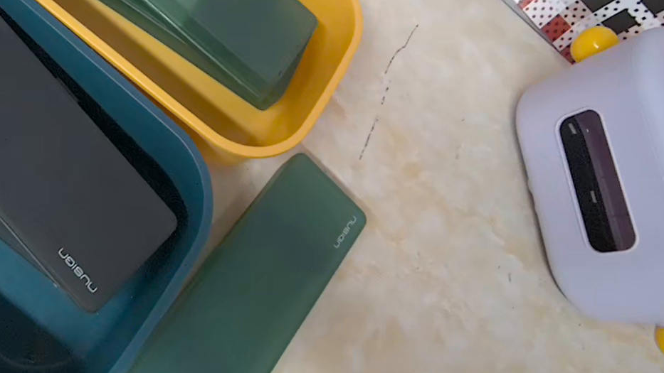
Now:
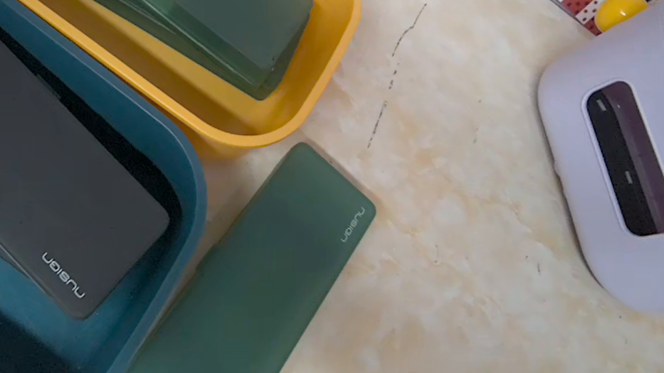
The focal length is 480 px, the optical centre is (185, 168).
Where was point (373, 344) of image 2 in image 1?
[358, 343]
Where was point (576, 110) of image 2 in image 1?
[550, 133]
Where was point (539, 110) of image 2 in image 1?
[516, 130]
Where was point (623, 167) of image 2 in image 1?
[589, 187]
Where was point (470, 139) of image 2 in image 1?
[453, 155]
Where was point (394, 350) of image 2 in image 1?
[377, 349]
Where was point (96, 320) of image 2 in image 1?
[103, 313]
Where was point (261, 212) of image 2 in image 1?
[261, 216]
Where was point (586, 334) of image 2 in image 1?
[548, 339]
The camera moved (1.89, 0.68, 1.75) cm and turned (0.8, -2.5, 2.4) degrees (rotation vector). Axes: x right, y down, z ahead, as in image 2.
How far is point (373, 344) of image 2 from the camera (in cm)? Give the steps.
Same point in image 1: (358, 343)
Lens distortion: small, but non-square pixels can throw off triangulation
Depth by eye: about 31.7 cm
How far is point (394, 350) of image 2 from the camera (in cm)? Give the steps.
Same point in image 1: (377, 349)
Lens distortion: small, but non-square pixels can throw off triangulation
Depth by eye: about 31.9 cm
